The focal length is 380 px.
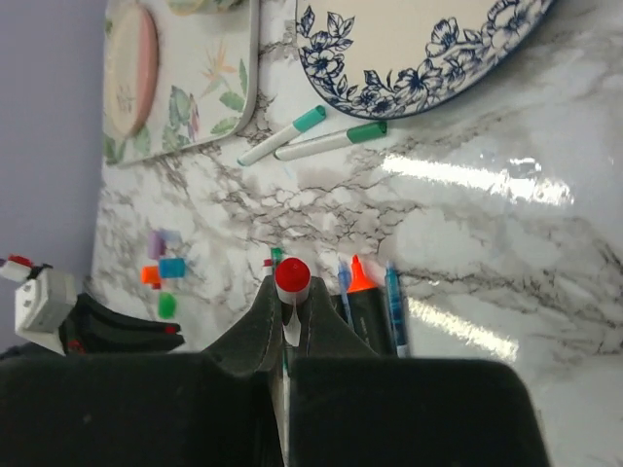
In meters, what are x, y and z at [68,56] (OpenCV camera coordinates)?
(-0.448, -0.326, 0.689)

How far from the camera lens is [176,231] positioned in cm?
52.9

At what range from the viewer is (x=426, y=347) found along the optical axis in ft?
0.877

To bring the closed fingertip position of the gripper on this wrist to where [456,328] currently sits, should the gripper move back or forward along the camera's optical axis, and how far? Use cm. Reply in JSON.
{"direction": "forward", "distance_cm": 10.3}

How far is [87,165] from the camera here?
76.5cm

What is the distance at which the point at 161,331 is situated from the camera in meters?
0.433

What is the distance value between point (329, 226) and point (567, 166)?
178mm

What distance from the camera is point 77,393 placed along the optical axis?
1.28 inches

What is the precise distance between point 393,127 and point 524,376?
0.186 m

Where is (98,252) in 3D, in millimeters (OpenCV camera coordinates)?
(-437, 34, 770)

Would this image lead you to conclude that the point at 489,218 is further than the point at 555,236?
Yes

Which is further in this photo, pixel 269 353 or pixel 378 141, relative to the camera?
pixel 378 141

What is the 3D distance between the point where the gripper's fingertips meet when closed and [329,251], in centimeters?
18.3

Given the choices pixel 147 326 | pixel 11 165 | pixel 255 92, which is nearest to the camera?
pixel 255 92

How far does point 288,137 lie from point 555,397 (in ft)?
0.926

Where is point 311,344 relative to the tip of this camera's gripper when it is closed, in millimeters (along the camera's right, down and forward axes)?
(6, 4, -66)

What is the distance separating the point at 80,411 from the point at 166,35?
2.017 ft

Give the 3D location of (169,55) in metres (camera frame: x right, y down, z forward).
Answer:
(-0.201, -0.250, 0.528)

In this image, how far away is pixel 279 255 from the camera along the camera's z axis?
37.2 centimetres

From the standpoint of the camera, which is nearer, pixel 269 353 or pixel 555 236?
pixel 269 353

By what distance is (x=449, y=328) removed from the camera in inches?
10.07

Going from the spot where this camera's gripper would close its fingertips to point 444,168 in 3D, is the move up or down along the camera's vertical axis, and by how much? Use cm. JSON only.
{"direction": "up", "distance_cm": 6.5}

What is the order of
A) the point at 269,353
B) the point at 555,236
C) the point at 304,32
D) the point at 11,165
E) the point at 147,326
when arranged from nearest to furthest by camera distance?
the point at 269,353 < the point at 555,236 < the point at 304,32 < the point at 147,326 < the point at 11,165

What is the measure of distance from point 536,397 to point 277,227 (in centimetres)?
25.1

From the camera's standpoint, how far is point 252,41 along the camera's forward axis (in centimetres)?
39.2

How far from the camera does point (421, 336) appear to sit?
0.270 meters

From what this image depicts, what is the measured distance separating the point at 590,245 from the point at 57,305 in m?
0.382
